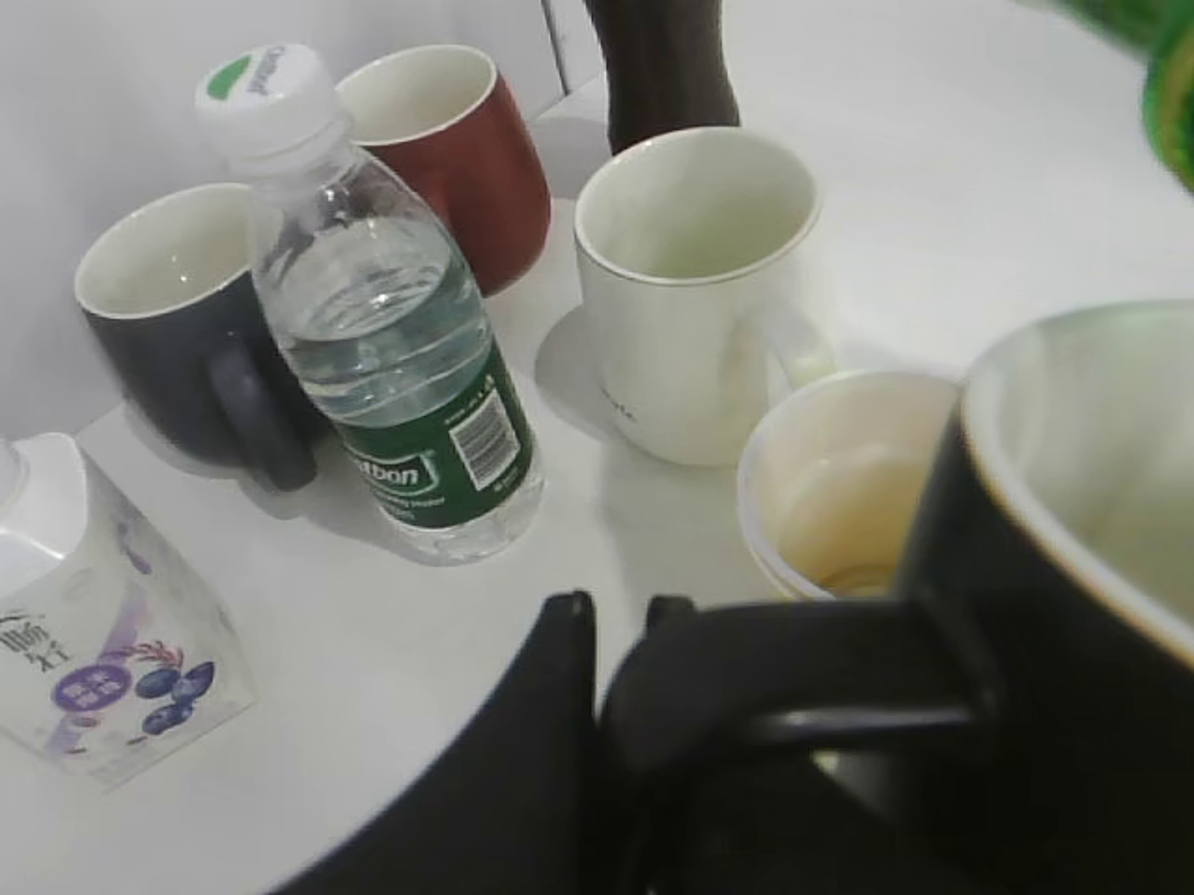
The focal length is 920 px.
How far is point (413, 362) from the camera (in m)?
0.255
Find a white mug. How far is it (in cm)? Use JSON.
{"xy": [702, 282], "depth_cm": 26.7}
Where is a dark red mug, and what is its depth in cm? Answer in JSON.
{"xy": [448, 150], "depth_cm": 36.2}
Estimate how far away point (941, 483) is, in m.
0.088
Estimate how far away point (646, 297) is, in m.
0.276
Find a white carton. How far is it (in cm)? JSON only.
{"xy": [94, 597], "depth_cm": 24.4}
